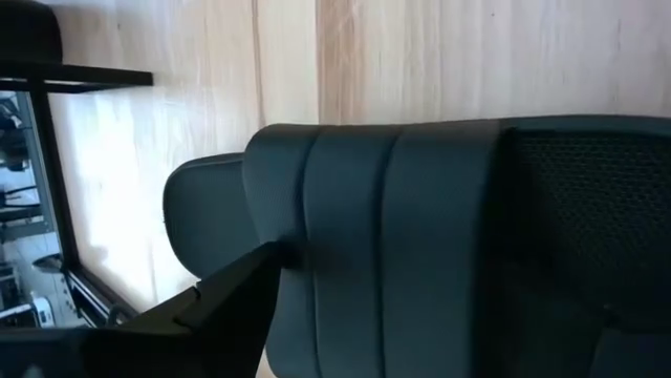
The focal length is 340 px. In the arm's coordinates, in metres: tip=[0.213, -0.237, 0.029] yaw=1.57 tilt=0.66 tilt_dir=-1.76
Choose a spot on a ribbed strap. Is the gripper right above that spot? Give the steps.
Ribbed strap: pixel (398, 242)
Spot straight below the gripper: (369, 251)
Gap right in the picture ~ 0.014 m
Gap up in the picture ~ 0.009 m
Picture right, in the arm's axes = (cos(yaw), sin(yaw)) = (cos(1.57), sin(1.57)) = (0.001, 1.000)
Picture up, in the arm's axes = (-sin(yaw), cos(yaw)) = (-1.000, 0.001)
Move = gap right * picture right + gap up * picture up = 0.014 * (0.001, 1.000) + 0.009 * (-1.000, 0.001) = (-0.009, 0.014) m
New position = tip + move = (0.213, -0.237) + (-0.009, 0.014) = (0.204, -0.223) m
Length of the move = sqrt((-0.009)**2 + 0.014**2) = 0.017 m
Lined up (within 0.02 m)? 0.017 < 0.02, so yes
